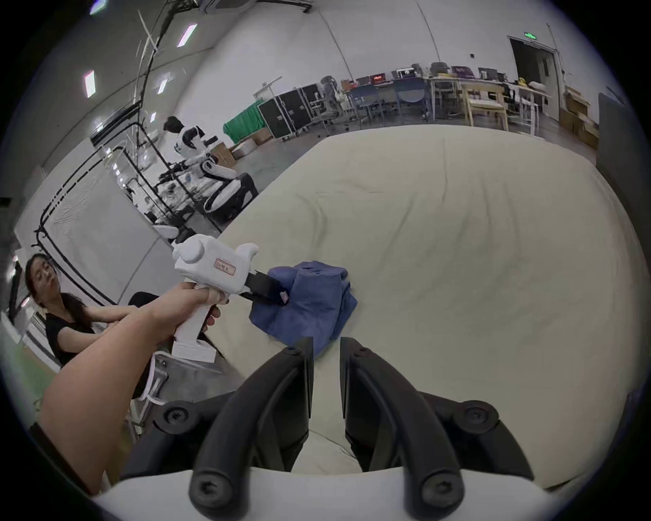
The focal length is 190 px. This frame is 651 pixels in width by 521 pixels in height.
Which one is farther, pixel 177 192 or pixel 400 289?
pixel 177 192

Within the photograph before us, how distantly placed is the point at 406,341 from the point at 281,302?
24.7cm

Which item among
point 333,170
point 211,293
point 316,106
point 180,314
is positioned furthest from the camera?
point 316,106

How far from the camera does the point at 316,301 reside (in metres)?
0.352

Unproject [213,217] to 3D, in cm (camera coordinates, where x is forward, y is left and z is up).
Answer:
(210.4, 139.4, 53.3)

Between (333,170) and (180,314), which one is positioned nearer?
(180,314)

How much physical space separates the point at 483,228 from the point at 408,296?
26.3 centimetres

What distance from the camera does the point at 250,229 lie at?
0.757 m

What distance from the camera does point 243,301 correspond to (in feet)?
1.640

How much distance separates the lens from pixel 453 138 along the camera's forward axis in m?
0.686

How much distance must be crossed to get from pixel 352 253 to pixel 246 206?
2.221m

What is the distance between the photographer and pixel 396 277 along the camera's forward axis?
0.380m

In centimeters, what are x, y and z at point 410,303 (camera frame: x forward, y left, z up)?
(33.5, -16.0, -8.0)

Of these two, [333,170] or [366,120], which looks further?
[366,120]

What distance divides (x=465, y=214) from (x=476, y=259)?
0.146m

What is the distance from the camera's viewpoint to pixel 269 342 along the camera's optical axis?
0.391 meters

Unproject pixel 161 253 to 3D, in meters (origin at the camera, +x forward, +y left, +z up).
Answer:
(1.278, 1.422, 0.060)

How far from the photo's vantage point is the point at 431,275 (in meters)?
0.350

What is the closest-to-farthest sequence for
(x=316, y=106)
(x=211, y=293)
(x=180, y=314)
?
1. (x=180, y=314)
2. (x=211, y=293)
3. (x=316, y=106)

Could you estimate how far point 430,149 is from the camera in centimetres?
67.0

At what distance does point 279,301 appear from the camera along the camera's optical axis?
0.373 metres

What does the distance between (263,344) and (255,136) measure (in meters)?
8.081

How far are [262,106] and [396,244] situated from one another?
5.595 meters
